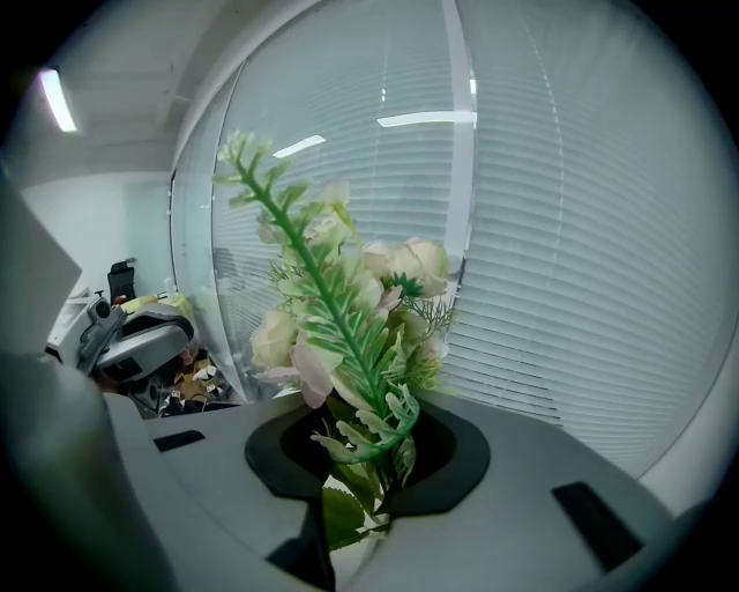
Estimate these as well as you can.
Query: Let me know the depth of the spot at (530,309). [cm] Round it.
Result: 22 centimeters
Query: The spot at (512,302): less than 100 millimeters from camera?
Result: No
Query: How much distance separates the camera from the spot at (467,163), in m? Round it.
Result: 0.20 meters
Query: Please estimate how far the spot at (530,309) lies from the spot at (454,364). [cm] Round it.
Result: 16 centimeters
